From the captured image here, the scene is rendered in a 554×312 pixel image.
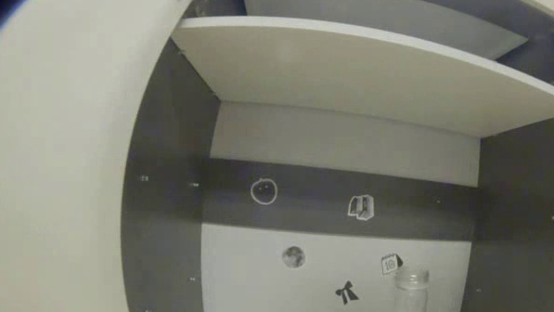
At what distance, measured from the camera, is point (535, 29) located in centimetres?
31.1

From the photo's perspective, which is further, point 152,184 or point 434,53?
point 152,184

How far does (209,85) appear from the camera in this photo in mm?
465

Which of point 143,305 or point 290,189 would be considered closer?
point 143,305

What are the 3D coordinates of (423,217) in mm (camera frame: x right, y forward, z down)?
(263, 477, 124)

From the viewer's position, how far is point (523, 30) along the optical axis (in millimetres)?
330

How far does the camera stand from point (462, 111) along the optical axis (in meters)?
0.402

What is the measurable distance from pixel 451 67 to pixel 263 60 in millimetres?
227

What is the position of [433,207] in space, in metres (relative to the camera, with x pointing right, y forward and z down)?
(0.284, 0.478, 0.103)

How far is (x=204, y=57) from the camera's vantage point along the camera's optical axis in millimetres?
365

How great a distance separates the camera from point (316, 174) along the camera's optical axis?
51.2 centimetres

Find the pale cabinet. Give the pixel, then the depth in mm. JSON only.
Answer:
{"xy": [361, 69], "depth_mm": 346}

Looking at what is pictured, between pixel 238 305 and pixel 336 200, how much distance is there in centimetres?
28.3

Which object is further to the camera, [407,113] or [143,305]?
[407,113]

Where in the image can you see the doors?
[55,175]

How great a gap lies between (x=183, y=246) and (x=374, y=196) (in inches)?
13.22

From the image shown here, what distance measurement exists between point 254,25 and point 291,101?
9.21 inches

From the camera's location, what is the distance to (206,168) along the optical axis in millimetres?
523

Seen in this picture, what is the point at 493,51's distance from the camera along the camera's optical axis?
447mm
